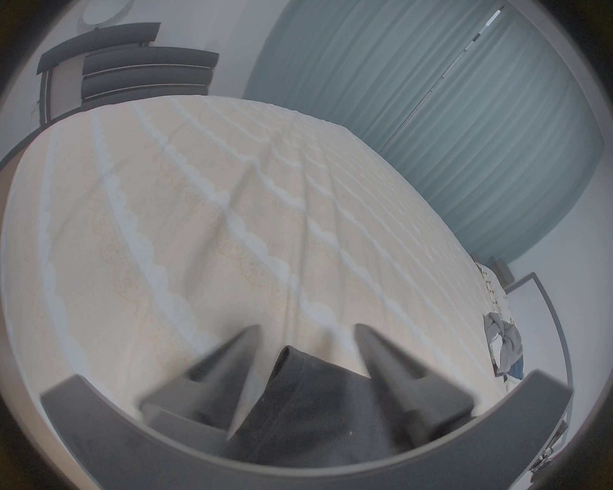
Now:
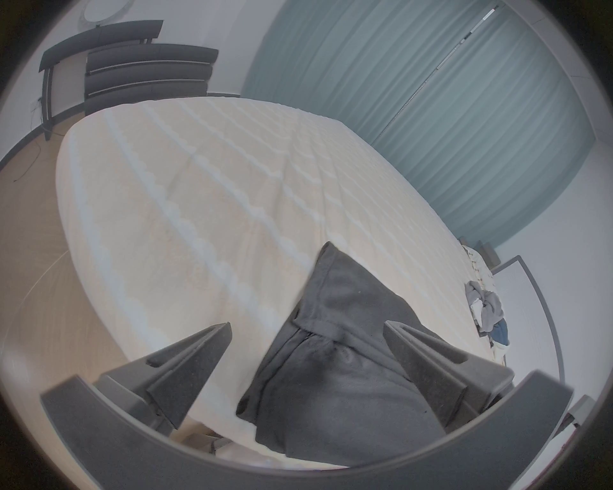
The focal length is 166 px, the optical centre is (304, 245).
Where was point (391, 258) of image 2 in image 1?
[408, 321]
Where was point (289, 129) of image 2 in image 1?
[274, 130]
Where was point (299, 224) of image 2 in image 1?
[241, 299]
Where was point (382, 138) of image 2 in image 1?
[390, 146]
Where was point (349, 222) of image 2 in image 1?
[346, 272]
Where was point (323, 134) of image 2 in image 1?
[322, 138]
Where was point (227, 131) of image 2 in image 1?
[176, 133]
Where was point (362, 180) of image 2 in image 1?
[369, 196]
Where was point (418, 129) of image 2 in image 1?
[429, 137]
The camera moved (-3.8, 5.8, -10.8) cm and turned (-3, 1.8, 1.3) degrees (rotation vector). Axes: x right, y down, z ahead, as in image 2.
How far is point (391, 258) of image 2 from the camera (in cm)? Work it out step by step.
Match in image 1: (408, 321)
Lens distortion: too large to triangulate
Depth by eye ~ 29.3 cm
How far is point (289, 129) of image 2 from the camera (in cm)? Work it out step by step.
Match in image 1: (274, 130)
Lens distortion: too large to triangulate
Depth by eye ~ 39.8 cm
